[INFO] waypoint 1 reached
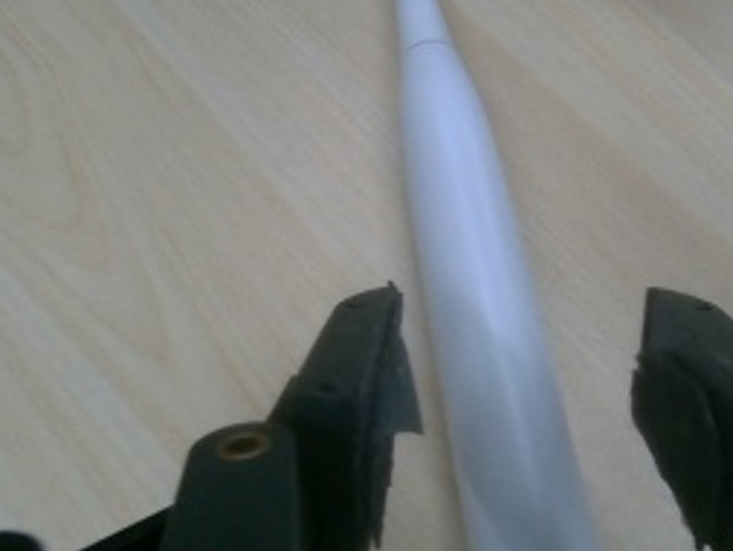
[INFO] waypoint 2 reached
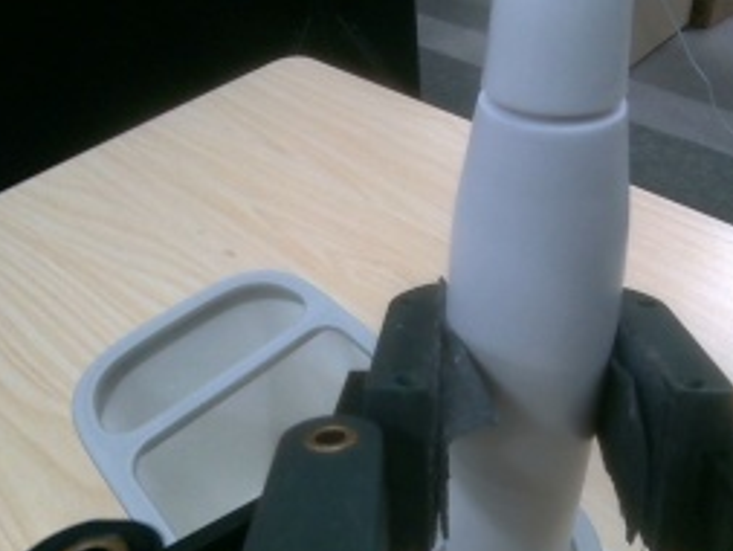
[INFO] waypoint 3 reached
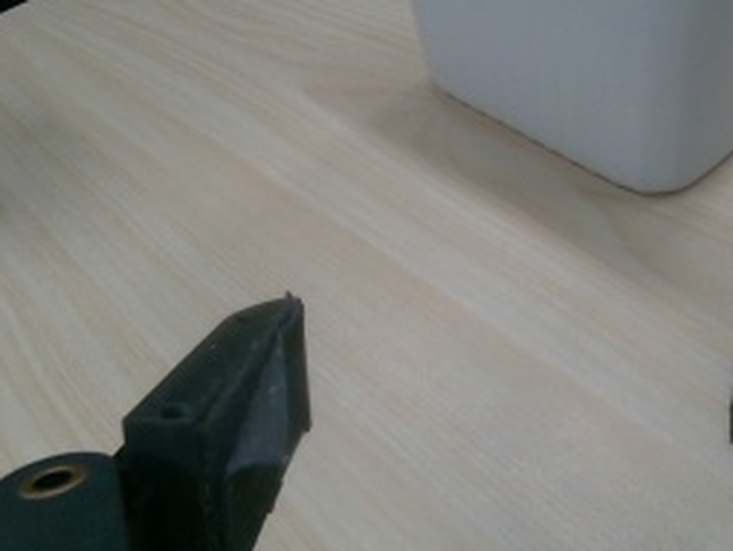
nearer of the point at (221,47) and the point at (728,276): the point at (728,276)
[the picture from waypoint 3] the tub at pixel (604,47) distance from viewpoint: 18.8 cm
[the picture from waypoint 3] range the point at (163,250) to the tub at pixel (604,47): 18.5 cm
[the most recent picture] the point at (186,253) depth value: 26.5 cm
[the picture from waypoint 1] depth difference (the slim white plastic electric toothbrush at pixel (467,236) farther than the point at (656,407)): 6.3 cm
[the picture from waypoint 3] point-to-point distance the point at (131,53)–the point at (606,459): 35.7 cm
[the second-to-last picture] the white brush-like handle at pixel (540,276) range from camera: 7.7 cm
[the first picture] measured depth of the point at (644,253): 15.8 cm
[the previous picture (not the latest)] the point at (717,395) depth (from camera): 6.6 cm
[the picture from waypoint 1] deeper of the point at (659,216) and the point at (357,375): the point at (659,216)
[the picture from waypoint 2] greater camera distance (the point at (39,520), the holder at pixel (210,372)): the point at (39,520)
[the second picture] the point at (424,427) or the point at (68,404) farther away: the point at (68,404)
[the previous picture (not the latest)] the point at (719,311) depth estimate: 30.9 cm
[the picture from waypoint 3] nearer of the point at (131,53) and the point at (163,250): the point at (163,250)
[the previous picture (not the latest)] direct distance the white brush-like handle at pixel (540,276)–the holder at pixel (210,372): 14.9 cm
